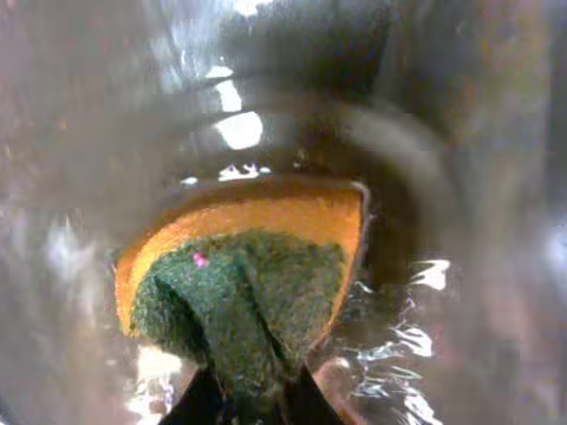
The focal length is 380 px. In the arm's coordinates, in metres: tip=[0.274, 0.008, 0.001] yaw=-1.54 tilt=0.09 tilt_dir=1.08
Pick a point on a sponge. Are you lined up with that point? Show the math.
Sponge: pixel (245, 283)
Going straight down, the gripper lands at: (251, 344)
Gap right in the image ≈ 0.000 m
Gap up in the image ≈ 0.029 m
Image right, in the arm's axes = (cos(yaw), sin(yaw)) = (cos(-1.54), sin(-1.54)) = (0.031, -1.000)
Image up, in the arm's axes = (-sin(yaw), cos(yaw)) = (1.000, 0.031)
Move = gap right × image right + gap up × image up = 0.000 × (0.031, -1.000) + 0.029 × (1.000, 0.031) = (0.029, 0.001) m
Target = tip + move = (0.274, 0.008) + (0.029, 0.001) = (0.303, 0.009) m
Distance to move = √(0.029² + 0.001²) = 0.029 m
Lined up (within 0.02 m)? 0.029 ≥ 0.02, so no
